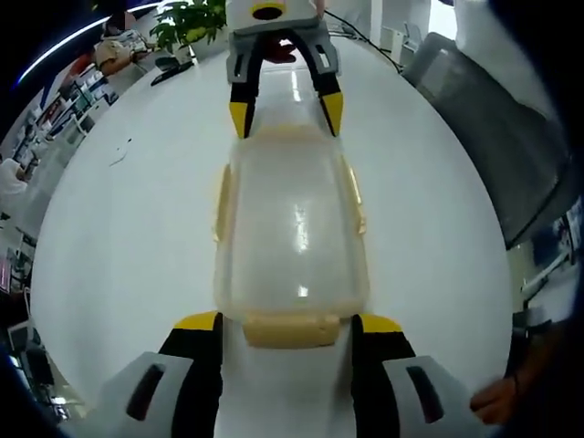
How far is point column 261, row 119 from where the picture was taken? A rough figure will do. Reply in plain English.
The estimated depth of point column 261, row 119 from the camera is 9in.
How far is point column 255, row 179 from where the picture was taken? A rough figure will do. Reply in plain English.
The estimated depth of point column 255, row 179 from the camera is 7in.
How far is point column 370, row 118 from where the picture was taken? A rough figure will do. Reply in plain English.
The estimated depth of point column 370, row 118 from the camera is 8in.
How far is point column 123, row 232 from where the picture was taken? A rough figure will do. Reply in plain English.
The estimated depth of point column 123, row 232 from the camera is 7in.
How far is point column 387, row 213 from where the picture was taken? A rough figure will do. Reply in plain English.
The estimated depth of point column 387, row 213 from the camera is 6in.
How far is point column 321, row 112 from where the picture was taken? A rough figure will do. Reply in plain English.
The estimated depth of point column 321, row 112 from the camera is 9in.
